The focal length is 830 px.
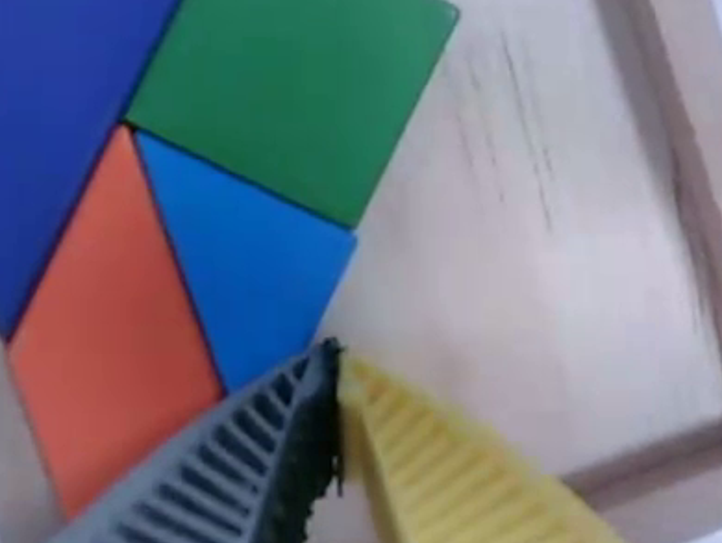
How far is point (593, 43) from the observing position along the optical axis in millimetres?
126

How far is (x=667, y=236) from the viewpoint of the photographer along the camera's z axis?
13.1 cm

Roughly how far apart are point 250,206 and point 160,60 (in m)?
0.023

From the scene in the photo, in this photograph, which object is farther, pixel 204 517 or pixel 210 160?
pixel 210 160

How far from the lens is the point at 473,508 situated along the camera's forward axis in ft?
0.298

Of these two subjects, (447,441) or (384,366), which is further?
(384,366)

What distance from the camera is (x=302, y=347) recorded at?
4.76 inches

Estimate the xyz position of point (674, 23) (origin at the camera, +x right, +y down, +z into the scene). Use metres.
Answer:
(0.047, -0.037, 0.122)

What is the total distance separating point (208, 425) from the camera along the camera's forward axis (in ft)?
0.341

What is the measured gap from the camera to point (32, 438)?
4.69 inches

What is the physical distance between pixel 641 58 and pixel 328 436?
74 millimetres

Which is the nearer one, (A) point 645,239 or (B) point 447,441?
(B) point 447,441

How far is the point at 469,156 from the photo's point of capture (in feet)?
0.415

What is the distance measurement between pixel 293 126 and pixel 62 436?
53mm

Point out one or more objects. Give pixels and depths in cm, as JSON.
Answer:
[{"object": "tray", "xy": [665, 75], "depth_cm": 12.4}, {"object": "blue triangle", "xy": [21, 75], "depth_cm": 11.3}]

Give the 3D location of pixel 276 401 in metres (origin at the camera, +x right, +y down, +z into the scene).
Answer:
(-0.011, 0.016, 0.108)

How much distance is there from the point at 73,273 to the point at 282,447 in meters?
0.040

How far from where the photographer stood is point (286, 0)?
11.4cm
